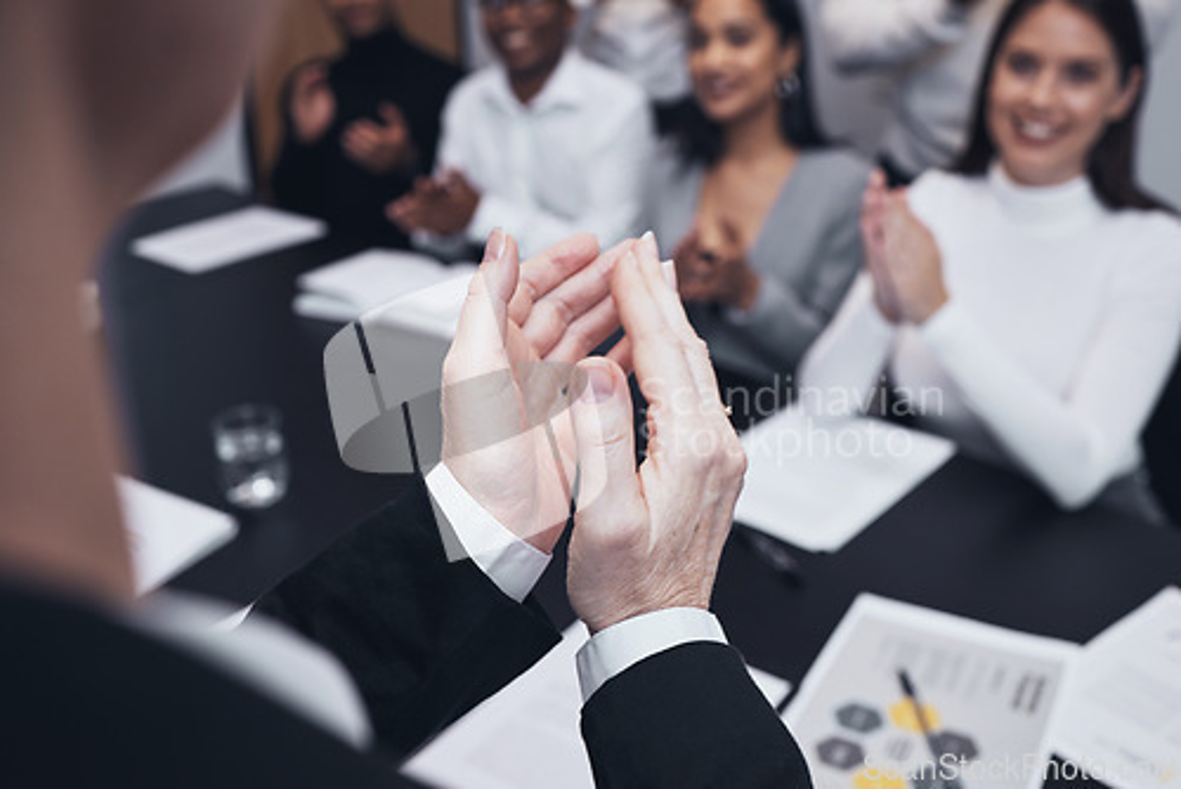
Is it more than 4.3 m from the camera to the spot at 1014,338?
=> no
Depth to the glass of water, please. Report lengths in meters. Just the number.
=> 1.62
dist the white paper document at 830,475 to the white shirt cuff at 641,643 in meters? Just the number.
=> 0.65
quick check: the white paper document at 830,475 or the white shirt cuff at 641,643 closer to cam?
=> white shirt cuff
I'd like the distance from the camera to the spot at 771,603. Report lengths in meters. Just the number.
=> 1.44
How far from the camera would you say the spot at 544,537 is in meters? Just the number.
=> 1.11
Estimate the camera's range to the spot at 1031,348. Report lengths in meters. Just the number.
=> 1.88
